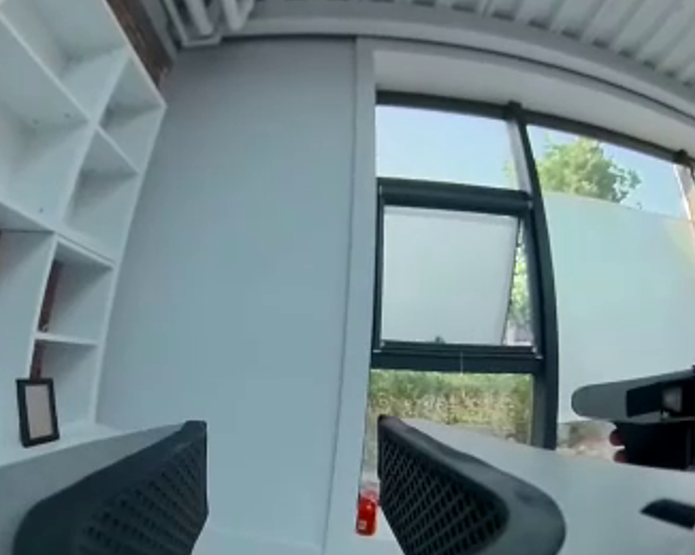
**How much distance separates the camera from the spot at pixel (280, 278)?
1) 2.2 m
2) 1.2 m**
2) 1.2 m

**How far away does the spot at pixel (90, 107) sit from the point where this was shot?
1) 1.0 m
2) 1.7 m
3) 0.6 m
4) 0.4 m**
3) 0.6 m

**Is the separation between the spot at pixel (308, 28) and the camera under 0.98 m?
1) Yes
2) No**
2) No

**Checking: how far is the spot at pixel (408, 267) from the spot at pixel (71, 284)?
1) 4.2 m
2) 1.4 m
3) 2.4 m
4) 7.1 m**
2) 1.4 m

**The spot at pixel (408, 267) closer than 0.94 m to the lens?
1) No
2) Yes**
1) No

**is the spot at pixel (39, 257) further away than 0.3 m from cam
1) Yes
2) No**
1) Yes

